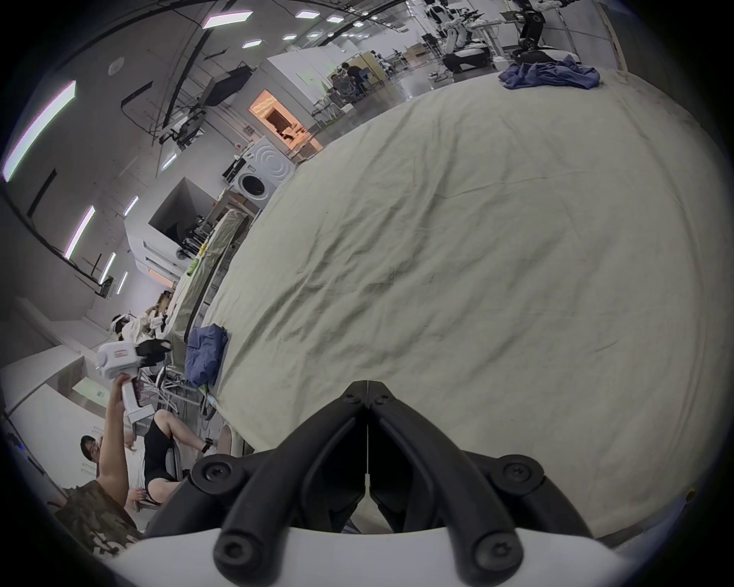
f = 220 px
- camera depth of the spot at <512, 346>: 15 centimetres
- camera depth of the spot at <547, 197>: 17 centimetres
- camera depth of the spot at <395, 246>: 27 centimetres
